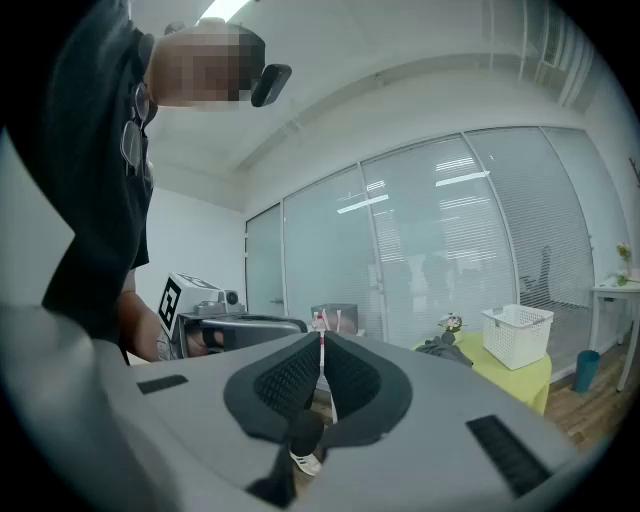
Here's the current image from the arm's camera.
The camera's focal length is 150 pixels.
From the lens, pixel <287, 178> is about 75.2 inches away.
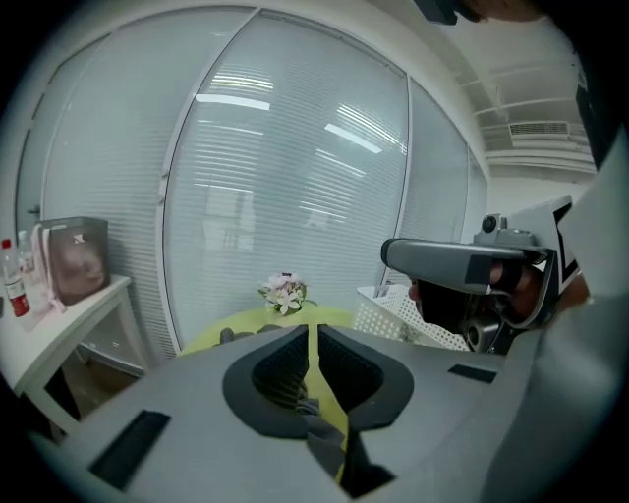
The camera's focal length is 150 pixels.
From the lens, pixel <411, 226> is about 31.8 inches away.
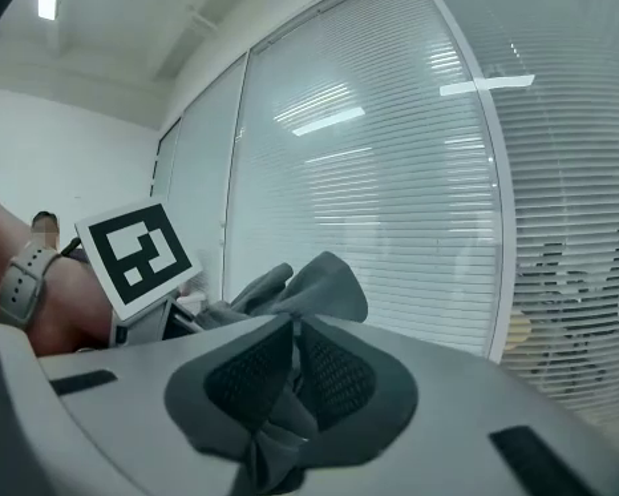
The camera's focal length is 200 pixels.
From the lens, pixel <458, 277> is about 17.3 inches away.
